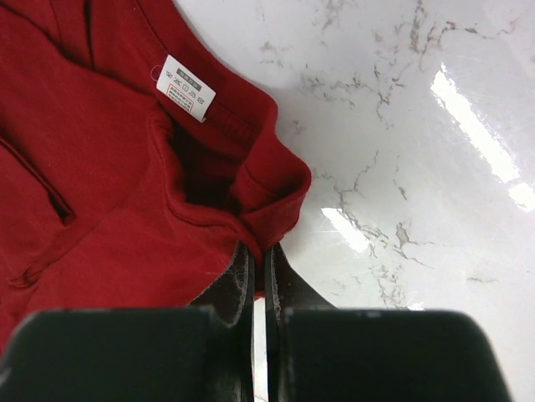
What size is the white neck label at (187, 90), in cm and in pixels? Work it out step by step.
Actual size ≈ 2.7 cm
Endpoints: (161, 70), (208, 107)
Size in pixels = √((208 − 161)² + (107 − 70)²) = 60 px
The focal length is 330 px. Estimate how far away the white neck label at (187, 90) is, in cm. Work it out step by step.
Distance from the camera = focal length × actual size ÷ size in pixels = 330 × 2.7 ÷ 60 = 14.9 cm
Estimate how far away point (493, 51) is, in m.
0.110
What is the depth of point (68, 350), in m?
0.032
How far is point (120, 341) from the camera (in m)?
0.032
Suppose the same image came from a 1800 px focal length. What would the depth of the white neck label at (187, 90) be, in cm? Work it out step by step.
Distance from the camera = focal length × actual size ÷ size in pixels = 1800 × 2.7 ÷ 60 = 81.0 cm
